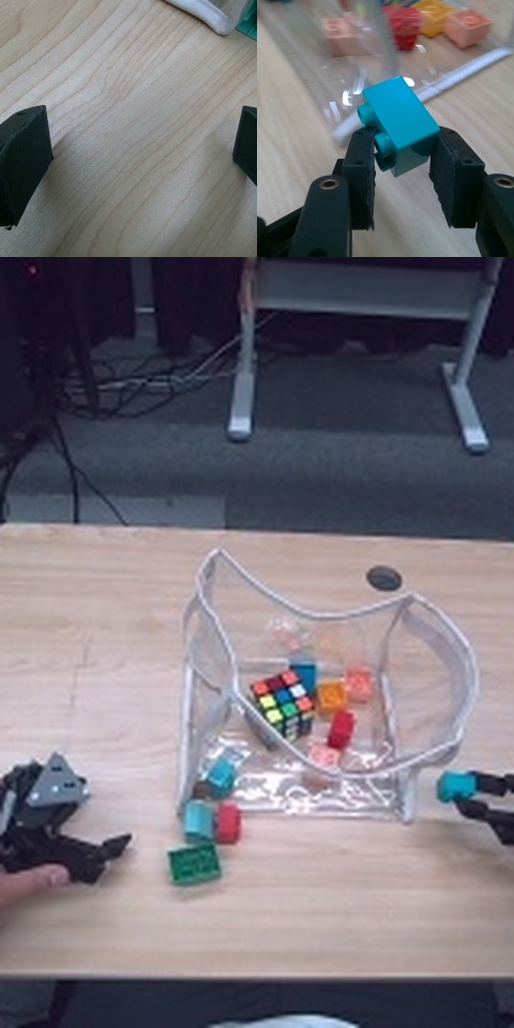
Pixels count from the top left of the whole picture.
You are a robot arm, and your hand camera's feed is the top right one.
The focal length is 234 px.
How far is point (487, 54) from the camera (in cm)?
22.3
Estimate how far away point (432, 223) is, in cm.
13.7
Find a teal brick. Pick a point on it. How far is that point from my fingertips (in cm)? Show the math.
Where the fingertips would meet: at (402, 142), depth ≈ 11.2 cm
Teal brick: at (402, 121), depth ≈ 8.9 cm
Forward = object depth - fingertip depth = 8.9 - 11.2 = -2.3 cm
Right of the fingertips ≈ -0.2 cm
Down from the fingertips ≈ -0.9 cm
Total distance = sqrt(forward^2 + right^2 + down^2) = sqrt((-2.3)^2 + (-0.2)^2 + (-0.9)^2) = 2.5 cm
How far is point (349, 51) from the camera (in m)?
0.21
